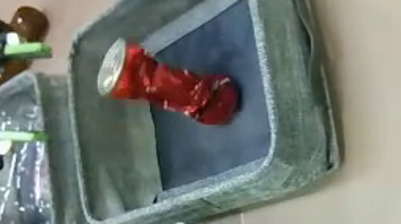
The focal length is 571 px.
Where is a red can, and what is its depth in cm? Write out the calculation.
Position in the image: (166, 82)
Endpoints: (101, 64), (239, 103)
Size in the image = sqrt((239 - 101)**2 + (103 - 64)**2) = 143 px
True size ~ 13.8 cm
Depth = focal length * true size / size in the image = 571 * 13.8 / 143 = 55.1 cm
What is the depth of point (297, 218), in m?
0.50
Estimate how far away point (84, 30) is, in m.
0.61
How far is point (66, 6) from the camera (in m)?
0.82
